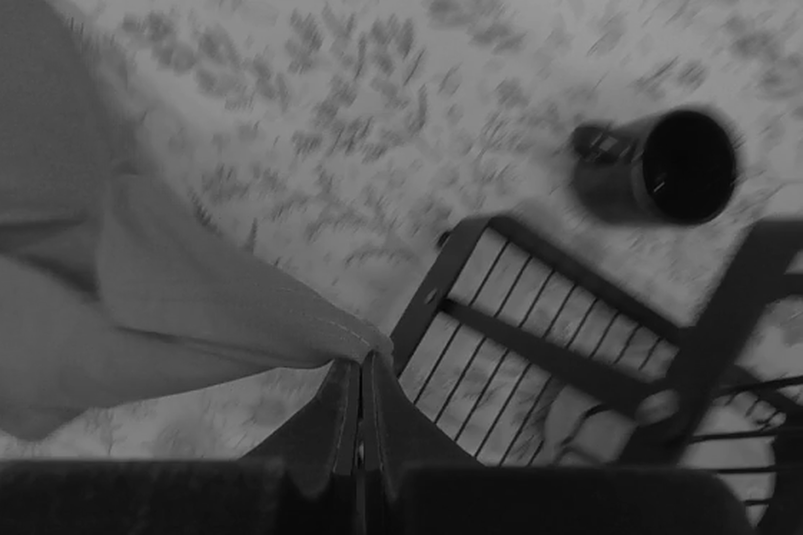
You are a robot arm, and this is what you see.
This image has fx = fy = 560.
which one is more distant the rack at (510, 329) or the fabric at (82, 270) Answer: The fabric.
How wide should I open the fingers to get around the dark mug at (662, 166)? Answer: 5 centimeters.
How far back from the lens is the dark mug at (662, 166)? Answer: 35 centimeters.
